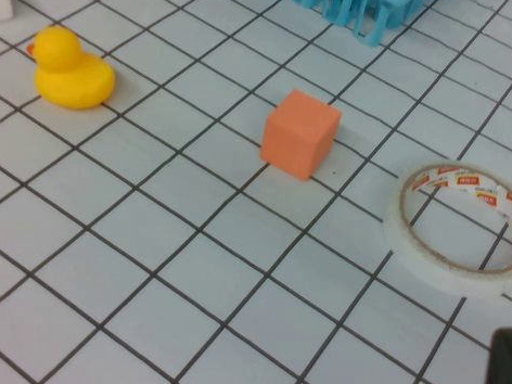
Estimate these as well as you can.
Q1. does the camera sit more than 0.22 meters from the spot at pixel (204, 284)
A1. Yep.

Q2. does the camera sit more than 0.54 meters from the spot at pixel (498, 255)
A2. Nope.

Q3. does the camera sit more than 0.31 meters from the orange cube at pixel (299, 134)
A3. Yep.

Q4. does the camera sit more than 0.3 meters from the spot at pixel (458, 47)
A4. Yep.

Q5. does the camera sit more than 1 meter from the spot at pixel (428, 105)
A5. Nope.

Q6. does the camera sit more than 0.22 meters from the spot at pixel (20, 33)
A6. Yep.

